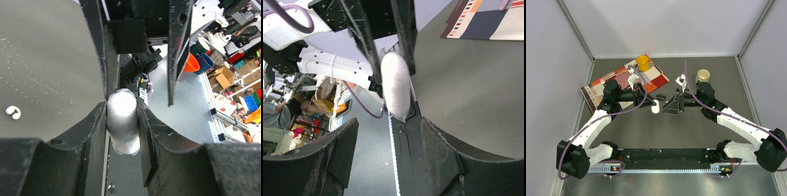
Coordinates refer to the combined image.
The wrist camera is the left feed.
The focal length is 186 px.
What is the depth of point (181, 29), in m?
0.165
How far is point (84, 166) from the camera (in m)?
0.061
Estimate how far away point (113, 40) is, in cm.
21.5
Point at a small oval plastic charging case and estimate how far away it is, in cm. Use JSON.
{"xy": [124, 128], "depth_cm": 12.9}
